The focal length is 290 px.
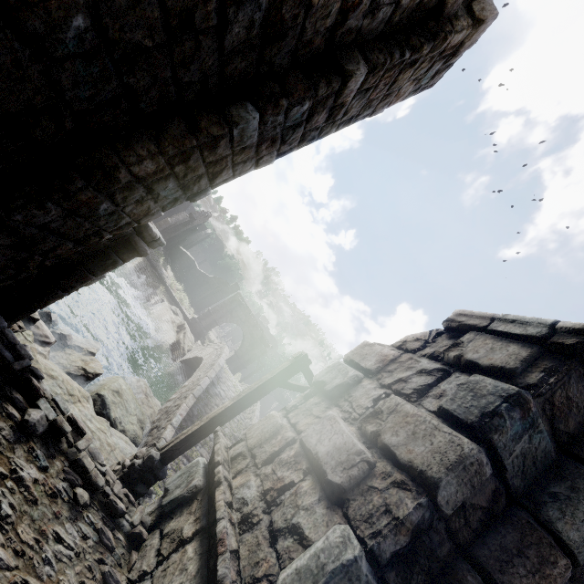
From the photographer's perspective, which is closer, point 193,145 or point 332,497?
point 332,497

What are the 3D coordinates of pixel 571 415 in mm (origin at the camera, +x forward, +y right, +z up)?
(2588, 2479, -1096)

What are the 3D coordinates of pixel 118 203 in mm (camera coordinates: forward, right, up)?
(3160, -1881, 953)

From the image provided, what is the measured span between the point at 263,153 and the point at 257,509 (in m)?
4.16

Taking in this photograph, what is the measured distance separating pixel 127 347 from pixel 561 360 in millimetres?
20015

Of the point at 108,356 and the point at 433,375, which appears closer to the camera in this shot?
the point at 433,375

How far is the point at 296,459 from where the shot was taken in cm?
329

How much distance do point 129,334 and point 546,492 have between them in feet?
70.2

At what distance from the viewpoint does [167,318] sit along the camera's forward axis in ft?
84.3

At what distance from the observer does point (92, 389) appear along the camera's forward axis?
9609mm

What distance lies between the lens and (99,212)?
10.2ft

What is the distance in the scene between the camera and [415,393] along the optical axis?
325 cm

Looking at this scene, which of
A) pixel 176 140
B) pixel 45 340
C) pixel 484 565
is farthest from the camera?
pixel 45 340

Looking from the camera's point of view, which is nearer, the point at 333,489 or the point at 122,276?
the point at 333,489

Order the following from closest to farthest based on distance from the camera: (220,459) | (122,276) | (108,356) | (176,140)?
(176,140)
(220,459)
(108,356)
(122,276)

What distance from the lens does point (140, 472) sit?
5512mm

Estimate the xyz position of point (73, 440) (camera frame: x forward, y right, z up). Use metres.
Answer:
(3.29, -2.46, -1.67)

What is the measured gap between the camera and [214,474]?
3.45 meters

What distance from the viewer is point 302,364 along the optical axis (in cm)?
648

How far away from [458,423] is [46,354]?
31.7ft

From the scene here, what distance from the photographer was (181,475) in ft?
13.2

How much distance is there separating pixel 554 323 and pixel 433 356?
48.6 inches

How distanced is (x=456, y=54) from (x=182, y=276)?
38081mm
